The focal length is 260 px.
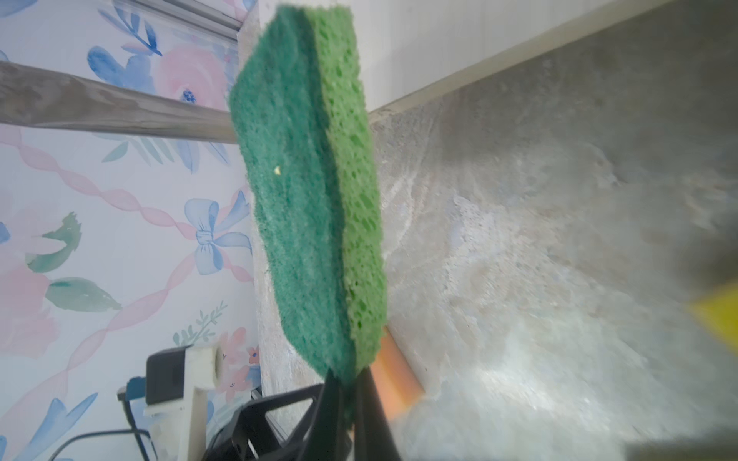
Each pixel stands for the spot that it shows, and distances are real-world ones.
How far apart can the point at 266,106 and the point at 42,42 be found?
56.2 centimetres

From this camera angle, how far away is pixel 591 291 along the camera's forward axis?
0.478 ft

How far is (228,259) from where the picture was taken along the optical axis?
54.6 cm

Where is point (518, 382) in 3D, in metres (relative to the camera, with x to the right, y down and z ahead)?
(0.116, 0.097, 0.177)

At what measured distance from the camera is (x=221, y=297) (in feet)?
1.762

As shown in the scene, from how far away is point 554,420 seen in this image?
0.163m

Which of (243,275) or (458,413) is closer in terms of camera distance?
(458,413)

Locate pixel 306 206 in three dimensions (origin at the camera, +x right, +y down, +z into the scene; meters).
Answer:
(-0.014, -0.007, 0.080)

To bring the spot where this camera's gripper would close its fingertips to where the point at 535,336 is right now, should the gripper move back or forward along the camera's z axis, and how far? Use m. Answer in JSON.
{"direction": "forward", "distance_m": 0.073}

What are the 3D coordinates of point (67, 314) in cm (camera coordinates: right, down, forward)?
(-42.5, 11.8, 38.9)

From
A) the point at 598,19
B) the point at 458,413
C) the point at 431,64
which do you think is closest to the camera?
the point at 598,19

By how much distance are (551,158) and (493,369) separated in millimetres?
141

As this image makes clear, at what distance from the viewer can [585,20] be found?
0.097 meters

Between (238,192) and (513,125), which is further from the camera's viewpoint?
(238,192)

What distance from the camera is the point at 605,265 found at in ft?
0.461

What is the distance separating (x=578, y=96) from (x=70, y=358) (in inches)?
25.75

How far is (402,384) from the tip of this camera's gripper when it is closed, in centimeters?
16.1

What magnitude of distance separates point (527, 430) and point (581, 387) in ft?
0.160

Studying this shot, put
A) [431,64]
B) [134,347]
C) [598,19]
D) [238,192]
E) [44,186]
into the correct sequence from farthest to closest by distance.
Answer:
[238,192] → [134,347] → [44,186] → [431,64] → [598,19]

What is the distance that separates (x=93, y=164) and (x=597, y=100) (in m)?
0.605

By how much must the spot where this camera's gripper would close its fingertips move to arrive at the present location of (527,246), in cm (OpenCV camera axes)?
(11.6, -4.1, 7.3)

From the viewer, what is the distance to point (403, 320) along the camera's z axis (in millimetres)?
248

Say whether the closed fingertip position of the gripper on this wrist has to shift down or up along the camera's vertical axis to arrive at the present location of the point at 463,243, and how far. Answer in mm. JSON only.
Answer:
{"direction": "up", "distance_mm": 41}

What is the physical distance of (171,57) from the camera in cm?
47.9

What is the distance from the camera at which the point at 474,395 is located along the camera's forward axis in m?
0.201

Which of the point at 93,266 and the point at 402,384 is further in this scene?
the point at 93,266
